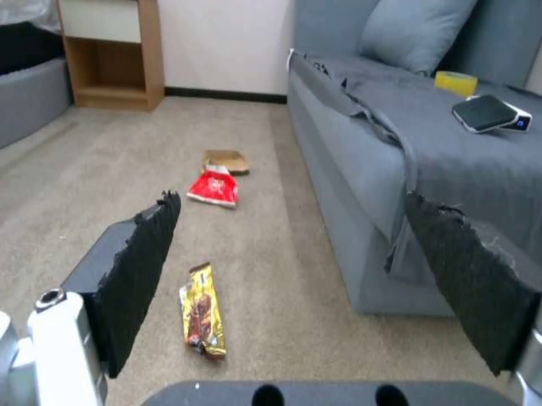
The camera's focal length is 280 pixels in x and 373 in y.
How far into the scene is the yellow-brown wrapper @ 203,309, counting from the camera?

0.574 m

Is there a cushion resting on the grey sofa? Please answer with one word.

Yes

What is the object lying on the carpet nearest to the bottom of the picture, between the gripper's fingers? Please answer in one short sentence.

It is a yellow and brown snack packet.

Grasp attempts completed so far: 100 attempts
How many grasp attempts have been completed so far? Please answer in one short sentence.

So far, 100 attempts have been completed.

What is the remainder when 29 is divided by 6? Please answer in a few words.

The remainder is 5.

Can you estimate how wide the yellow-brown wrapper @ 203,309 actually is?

0.077 m

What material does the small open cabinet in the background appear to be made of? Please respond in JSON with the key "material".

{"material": "wood"}

